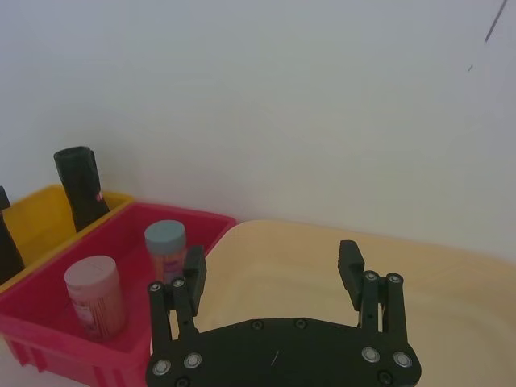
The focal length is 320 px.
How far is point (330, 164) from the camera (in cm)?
38.4
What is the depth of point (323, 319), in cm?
37.7
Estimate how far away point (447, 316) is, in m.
0.360
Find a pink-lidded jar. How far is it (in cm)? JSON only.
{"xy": [92, 280], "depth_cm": 31.7}
